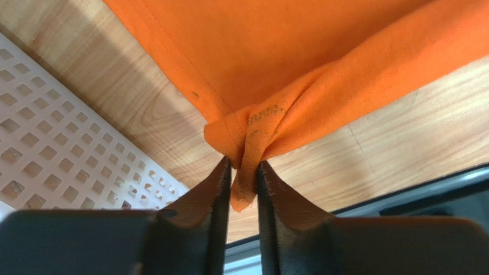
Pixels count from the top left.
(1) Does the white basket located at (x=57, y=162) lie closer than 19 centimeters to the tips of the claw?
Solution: Yes
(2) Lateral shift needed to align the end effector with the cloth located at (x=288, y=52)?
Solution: Right: 2.5 centimeters
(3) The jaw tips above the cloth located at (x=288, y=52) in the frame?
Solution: No
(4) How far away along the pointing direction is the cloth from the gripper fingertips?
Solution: 5.3 centimeters
